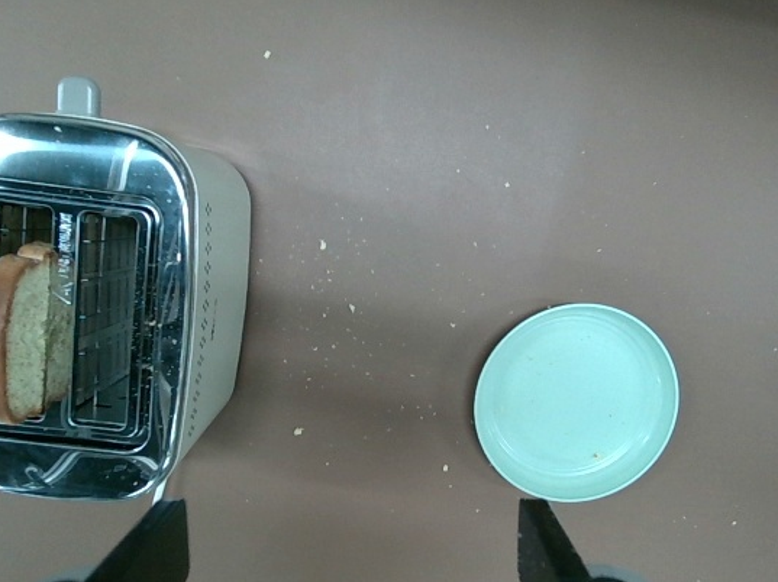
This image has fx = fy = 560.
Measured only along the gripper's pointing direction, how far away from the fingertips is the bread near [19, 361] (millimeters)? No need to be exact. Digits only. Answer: 154
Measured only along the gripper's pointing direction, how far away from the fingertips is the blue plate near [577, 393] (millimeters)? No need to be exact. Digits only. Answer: 383
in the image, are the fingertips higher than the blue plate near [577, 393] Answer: no
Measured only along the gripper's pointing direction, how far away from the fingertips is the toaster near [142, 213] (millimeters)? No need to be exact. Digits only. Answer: 186
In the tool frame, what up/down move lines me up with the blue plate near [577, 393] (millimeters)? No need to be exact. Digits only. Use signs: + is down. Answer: 64
